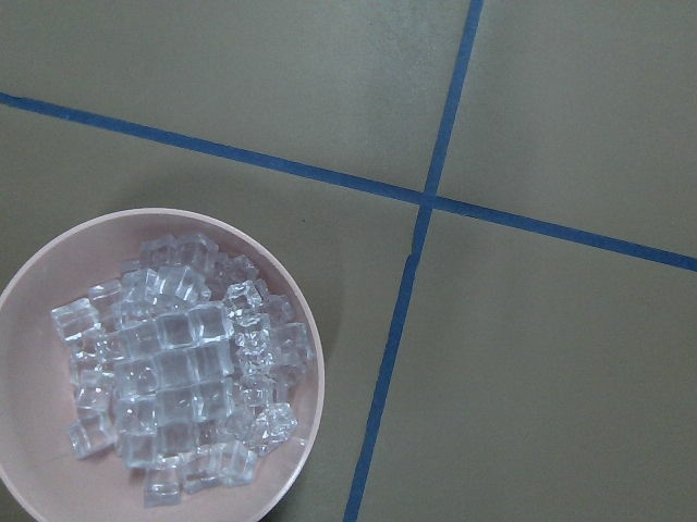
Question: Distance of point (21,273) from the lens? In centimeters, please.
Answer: 29.3 cm.

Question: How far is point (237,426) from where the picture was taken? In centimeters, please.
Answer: 33.5 cm.

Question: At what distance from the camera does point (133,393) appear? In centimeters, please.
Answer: 32.9 cm.

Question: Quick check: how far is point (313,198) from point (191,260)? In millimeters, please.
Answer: 109 mm.

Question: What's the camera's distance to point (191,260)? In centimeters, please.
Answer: 33.2 cm.

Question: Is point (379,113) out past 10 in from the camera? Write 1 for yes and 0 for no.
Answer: 1

